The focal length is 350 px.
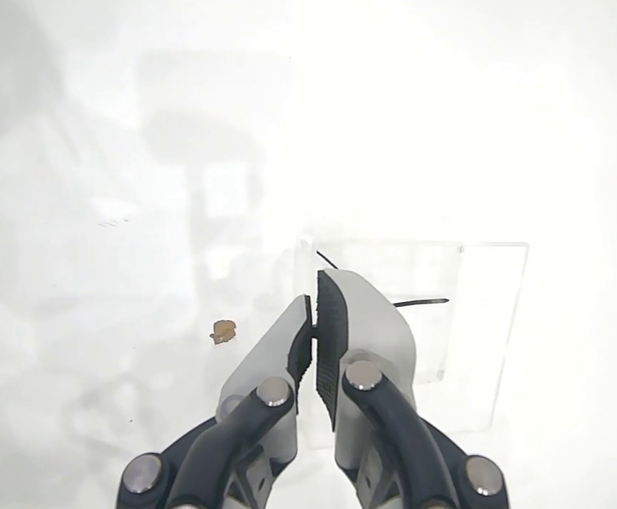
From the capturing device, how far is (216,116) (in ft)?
0.52

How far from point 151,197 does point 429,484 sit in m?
0.15

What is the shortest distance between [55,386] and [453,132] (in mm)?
237

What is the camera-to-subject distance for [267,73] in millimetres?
159

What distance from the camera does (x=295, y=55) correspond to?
160mm

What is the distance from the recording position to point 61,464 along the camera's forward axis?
0.578ft

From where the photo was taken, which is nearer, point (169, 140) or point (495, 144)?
point (169, 140)

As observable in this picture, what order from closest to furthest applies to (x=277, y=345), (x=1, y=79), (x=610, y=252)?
1. (x=277, y=345)
2. (x=1, y=79)
3. (x=610, y=252)

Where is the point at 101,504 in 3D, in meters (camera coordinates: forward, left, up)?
(0.185, 0.117, -0.141)

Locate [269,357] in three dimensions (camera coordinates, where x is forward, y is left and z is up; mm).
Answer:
(96, 12, -30)

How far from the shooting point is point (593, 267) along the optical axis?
0.698 ft

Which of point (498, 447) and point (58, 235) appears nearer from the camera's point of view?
point (58, 235)

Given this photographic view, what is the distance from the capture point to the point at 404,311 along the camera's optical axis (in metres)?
0.19

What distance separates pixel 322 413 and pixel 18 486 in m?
0.17

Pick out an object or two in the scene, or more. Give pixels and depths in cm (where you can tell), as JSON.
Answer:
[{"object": "small brown crumb", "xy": [224, 329], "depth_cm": 17.8}, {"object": "zip tie", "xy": [417, 303]}]

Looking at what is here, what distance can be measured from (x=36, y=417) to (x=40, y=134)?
13.7cm

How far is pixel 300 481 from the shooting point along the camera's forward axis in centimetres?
20.4

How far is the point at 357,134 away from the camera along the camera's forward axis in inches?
6.75
